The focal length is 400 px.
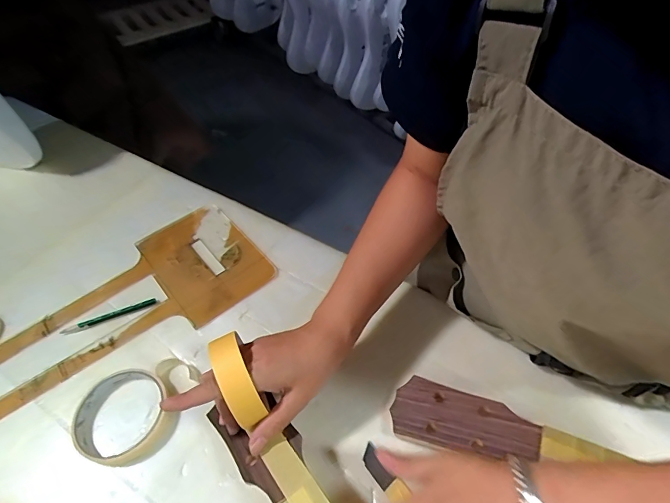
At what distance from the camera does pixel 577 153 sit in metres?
0.185

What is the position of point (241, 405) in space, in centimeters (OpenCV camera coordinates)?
(-7.6, 12.6, 32.8)

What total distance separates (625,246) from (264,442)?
29.3cm

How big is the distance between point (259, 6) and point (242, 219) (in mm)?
1486

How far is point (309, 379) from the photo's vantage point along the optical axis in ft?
1.121

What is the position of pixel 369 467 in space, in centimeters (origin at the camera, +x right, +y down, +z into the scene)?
(3.2, 19.8, 36.7)

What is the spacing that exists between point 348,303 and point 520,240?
0.578 ft

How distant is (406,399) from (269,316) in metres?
0.183

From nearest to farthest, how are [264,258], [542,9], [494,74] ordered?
[542,9] < [494,74] < [264,258]

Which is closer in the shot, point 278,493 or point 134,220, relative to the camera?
point 278,493

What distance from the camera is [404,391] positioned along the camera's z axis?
1.297 ft

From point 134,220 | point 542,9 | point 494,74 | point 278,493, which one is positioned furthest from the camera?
point 134,220

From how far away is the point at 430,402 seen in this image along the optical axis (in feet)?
1.240

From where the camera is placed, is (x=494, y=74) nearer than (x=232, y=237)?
Yes

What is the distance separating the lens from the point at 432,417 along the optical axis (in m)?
0.368

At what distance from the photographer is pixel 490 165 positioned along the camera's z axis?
0.230 meters

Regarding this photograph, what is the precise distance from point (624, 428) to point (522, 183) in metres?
0.325

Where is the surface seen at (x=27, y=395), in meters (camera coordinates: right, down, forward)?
(-0.315, 0.147, 0.410)

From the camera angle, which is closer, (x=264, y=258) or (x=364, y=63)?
(x=264, y=258)

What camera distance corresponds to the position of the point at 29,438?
0.387 meters

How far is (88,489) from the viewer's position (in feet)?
1.182

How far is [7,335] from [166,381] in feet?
0.699

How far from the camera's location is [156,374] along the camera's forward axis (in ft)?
1.375
